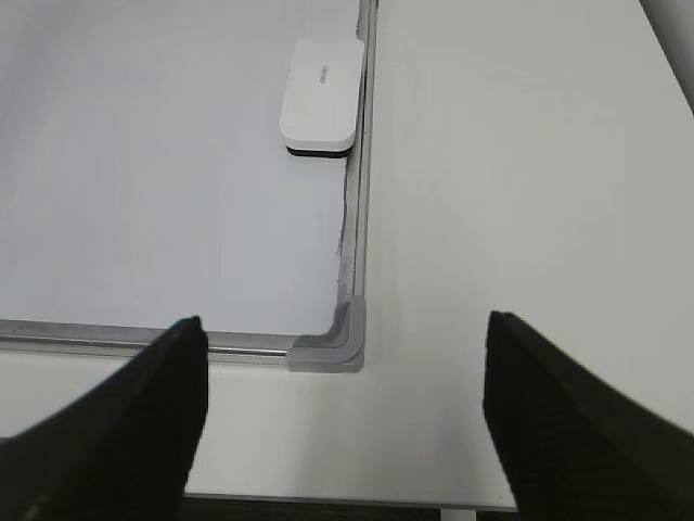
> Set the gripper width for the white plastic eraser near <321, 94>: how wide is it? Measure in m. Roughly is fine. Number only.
0.06
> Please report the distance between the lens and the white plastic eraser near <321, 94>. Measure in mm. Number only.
447
